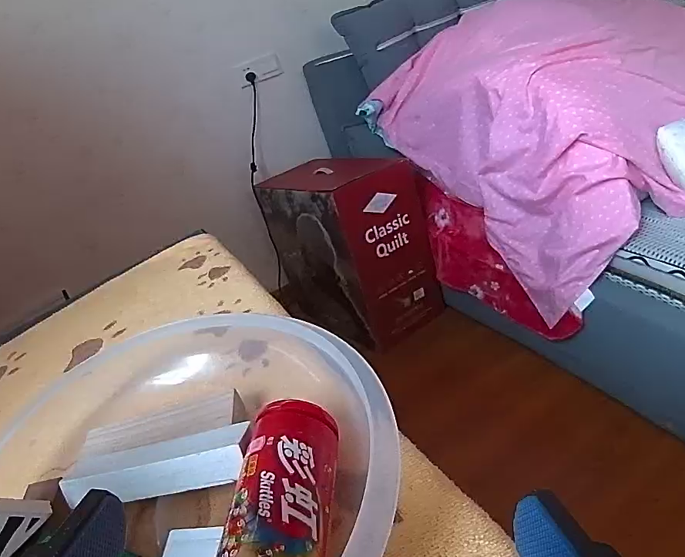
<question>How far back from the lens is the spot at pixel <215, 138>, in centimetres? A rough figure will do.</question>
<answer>Around 156 cm.</answer>
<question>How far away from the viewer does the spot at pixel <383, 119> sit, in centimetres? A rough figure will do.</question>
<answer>145 cm from the camera.</answer>
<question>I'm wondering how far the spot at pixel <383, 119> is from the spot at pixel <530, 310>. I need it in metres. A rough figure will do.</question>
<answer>I'd say 0.74 m.</answer>
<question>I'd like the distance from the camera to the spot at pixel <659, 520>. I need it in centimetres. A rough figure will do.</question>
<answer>Close to 68 cm.</answer>
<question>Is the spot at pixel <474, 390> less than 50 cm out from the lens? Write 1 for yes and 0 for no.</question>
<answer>0</answer>
